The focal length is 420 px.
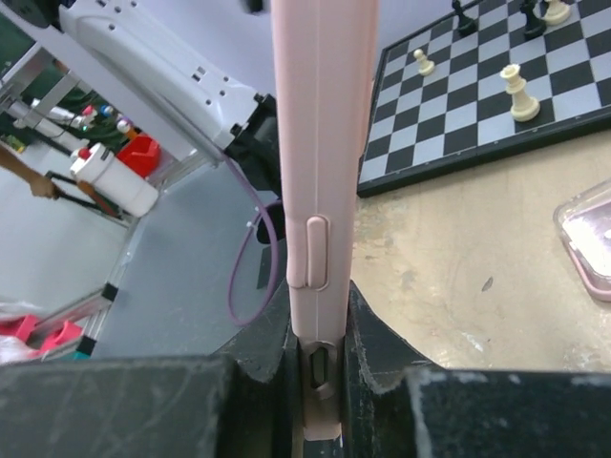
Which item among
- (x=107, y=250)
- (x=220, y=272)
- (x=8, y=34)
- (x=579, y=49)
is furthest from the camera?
(x=107, y=250)

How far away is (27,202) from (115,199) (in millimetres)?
2200

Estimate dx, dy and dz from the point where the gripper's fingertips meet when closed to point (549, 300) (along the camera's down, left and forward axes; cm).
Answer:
(2.5, -17.5, 14.9)

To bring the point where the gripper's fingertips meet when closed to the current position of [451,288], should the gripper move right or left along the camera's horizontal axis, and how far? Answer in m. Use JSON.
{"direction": "right", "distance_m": 0.122}

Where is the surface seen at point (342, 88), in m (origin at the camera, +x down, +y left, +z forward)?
(-0.021, -0.006, 0.063)

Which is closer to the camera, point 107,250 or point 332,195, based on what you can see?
point 332,195

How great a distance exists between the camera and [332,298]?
88 millimetres

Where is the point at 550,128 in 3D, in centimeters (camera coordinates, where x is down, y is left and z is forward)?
(-9.1, -22.1, 36.1)

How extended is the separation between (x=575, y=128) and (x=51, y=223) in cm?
304.4

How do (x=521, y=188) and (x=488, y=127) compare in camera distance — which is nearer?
(x=521, y=188)

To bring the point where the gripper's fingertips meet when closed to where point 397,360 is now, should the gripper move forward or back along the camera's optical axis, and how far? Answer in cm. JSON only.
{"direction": "back", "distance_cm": 7.3}

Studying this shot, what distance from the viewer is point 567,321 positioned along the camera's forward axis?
0.28 m

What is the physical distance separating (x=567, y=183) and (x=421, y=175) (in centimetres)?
14.1

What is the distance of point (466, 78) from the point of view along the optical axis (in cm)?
47.9

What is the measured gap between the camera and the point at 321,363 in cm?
9.8

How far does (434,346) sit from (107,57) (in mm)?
428

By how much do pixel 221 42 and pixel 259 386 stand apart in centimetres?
75.9

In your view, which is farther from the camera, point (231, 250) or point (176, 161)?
point (176, 161)

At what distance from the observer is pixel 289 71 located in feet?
0.20

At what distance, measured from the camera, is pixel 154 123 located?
107.1 centimetres

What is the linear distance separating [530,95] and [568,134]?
2.55 inches

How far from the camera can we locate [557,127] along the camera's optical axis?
356mm

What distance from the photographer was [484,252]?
0.35 m

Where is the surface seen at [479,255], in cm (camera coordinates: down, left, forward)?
(2.3, -15.3, 35.6)

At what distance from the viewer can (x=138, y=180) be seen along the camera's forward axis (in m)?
0.93

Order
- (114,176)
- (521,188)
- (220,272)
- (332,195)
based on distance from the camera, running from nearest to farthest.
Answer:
1. (332,195)
2. (521,188)
3. (220,272)
4. (114,176)

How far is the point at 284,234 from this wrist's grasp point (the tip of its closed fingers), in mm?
401
